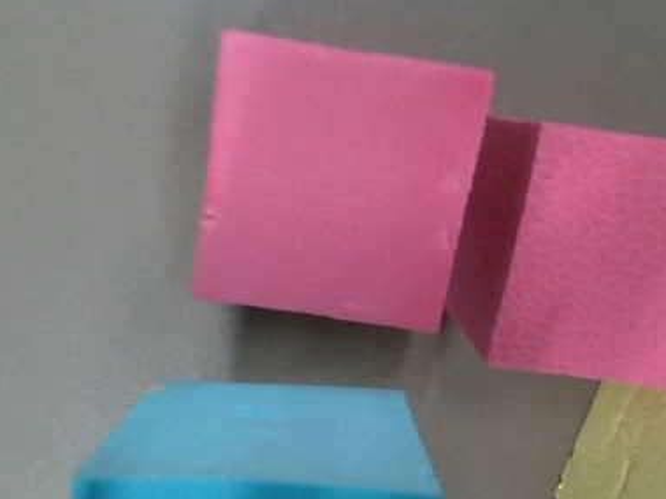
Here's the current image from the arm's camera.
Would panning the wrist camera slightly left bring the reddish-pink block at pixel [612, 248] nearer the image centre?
no
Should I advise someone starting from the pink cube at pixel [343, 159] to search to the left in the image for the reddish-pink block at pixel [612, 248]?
no
